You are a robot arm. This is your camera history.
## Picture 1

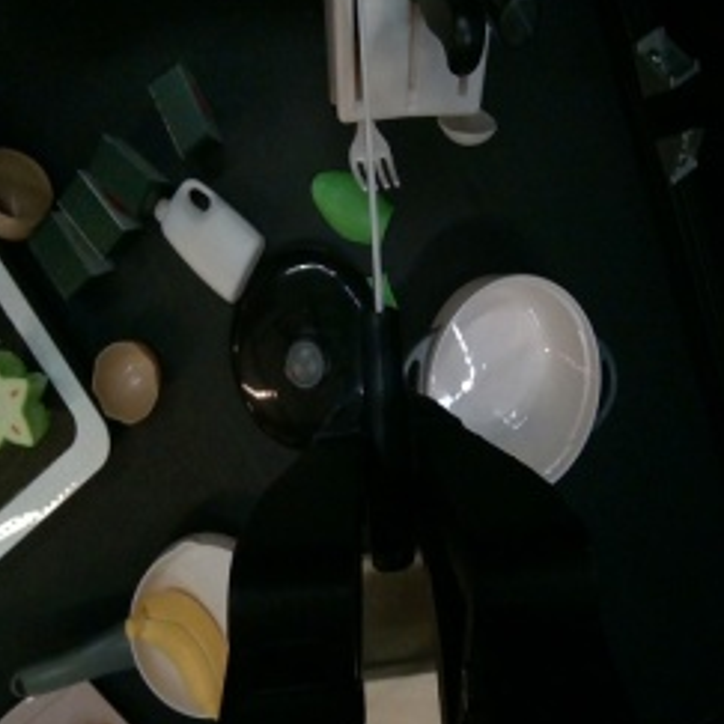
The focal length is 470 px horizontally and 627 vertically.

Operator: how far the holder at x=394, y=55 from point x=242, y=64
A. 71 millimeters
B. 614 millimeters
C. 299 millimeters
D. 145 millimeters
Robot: D.
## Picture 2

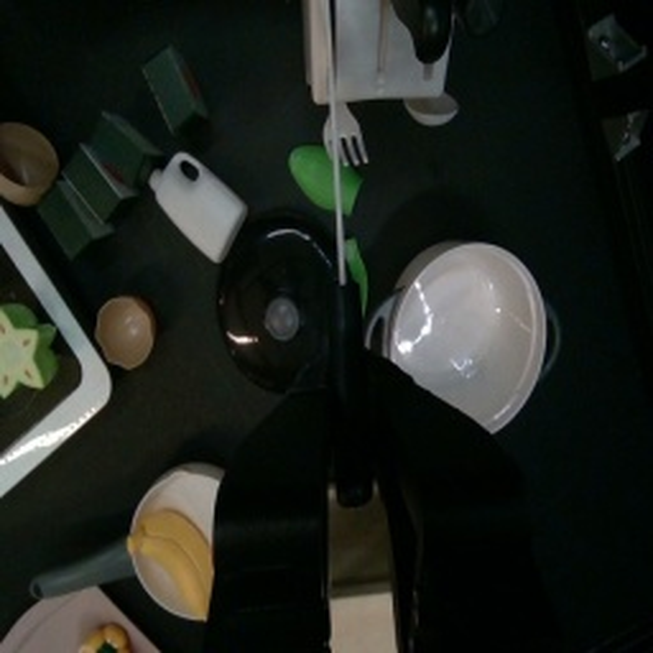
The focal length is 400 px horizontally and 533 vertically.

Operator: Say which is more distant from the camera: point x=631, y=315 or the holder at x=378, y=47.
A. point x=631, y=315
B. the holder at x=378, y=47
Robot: A.
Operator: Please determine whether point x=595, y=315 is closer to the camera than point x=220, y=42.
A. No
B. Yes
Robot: A.
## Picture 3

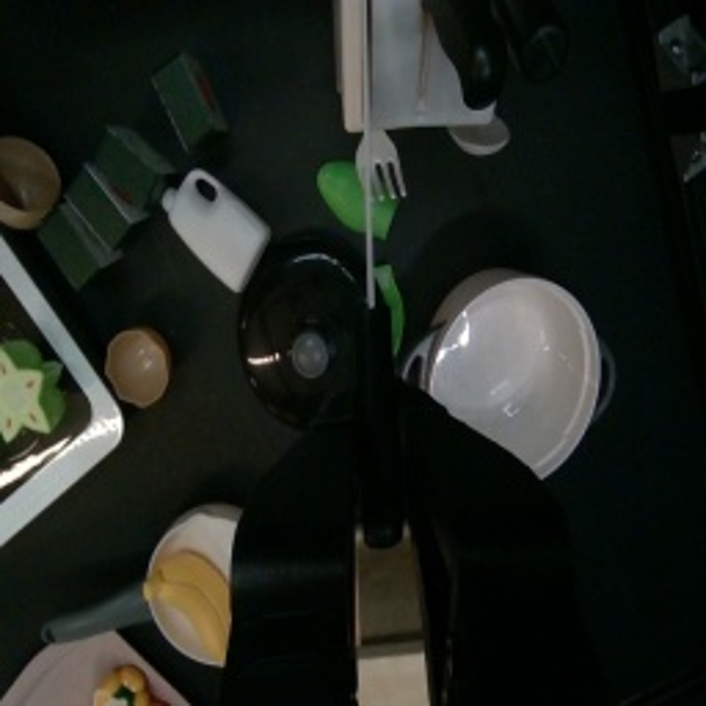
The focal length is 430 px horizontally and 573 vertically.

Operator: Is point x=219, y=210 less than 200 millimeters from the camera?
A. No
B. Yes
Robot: A.
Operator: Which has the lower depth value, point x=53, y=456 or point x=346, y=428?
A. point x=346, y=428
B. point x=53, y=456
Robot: A.
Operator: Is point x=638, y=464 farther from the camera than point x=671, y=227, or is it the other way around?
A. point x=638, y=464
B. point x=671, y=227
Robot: A.
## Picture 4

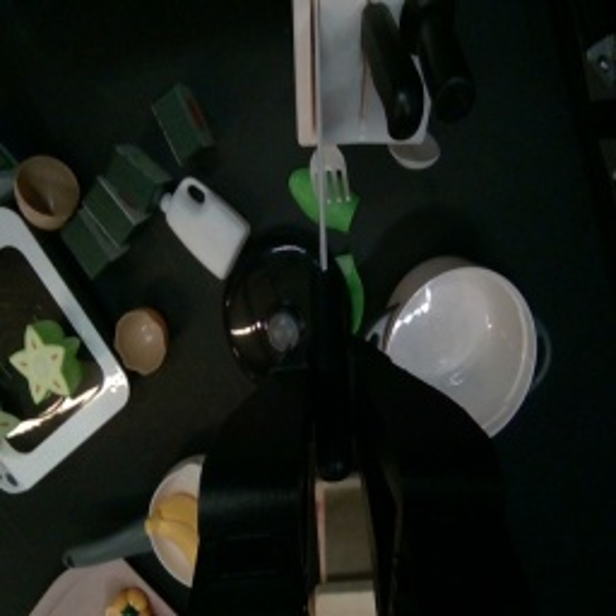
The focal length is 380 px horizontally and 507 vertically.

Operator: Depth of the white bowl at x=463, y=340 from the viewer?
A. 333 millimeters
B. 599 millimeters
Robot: A.
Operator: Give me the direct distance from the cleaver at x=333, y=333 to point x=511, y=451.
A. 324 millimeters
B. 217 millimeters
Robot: A.
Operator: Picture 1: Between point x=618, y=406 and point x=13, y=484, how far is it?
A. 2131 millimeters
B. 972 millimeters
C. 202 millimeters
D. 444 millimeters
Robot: D.
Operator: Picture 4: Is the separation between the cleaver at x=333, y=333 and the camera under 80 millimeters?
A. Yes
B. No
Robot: B.
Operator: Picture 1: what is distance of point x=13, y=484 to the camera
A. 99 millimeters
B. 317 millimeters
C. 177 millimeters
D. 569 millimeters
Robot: B.
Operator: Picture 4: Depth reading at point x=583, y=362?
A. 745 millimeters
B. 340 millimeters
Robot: B.
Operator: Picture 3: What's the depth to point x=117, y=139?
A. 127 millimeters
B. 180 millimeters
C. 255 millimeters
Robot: C.
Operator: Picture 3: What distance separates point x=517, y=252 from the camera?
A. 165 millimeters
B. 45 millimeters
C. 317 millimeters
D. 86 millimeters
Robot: C.
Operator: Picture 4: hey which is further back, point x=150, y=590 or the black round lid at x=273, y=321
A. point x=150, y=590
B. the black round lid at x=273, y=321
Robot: A.
